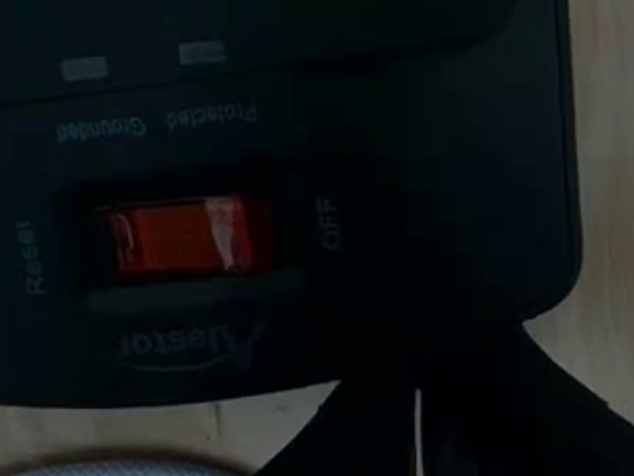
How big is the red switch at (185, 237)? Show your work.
Physical size: about 2.0 cm
Endpoints: (112, 241), (270, 233)
Size in the image = sqrt((270 - 112)^2 + (241 - 233)^2) = 158 px
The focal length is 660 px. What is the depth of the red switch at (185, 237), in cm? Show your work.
Depth = focal length * physical size / size in the image = 660 * 2.0 / 158 = 8.4 cm
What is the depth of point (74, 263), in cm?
8.1
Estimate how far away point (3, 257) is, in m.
0.081
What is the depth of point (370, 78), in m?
0.076
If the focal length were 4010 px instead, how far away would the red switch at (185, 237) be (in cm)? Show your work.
Depth = focal length * physical size / size in the image = 4010 * 2.0 / 158 = 50.8 cm
